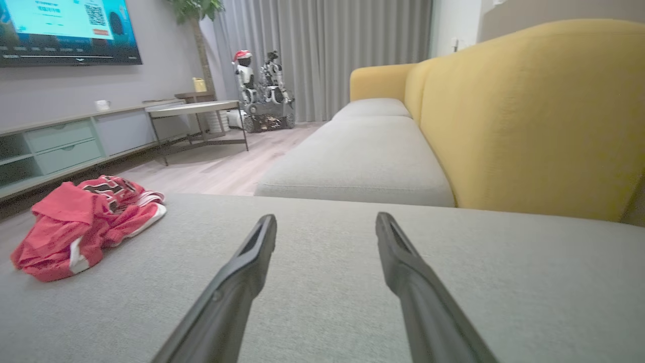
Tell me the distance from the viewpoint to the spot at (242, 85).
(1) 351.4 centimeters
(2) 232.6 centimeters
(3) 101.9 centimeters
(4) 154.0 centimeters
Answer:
(1)
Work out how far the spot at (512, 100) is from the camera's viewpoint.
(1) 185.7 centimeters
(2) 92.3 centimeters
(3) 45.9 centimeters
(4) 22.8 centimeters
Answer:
(3)
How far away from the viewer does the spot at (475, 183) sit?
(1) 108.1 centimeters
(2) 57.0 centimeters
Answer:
(2)
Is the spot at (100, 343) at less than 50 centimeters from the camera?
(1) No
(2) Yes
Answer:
(2)
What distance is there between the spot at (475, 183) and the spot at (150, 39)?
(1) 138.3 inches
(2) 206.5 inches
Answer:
(1)
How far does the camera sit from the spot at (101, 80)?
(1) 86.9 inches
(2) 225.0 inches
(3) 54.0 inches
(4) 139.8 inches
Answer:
(1)
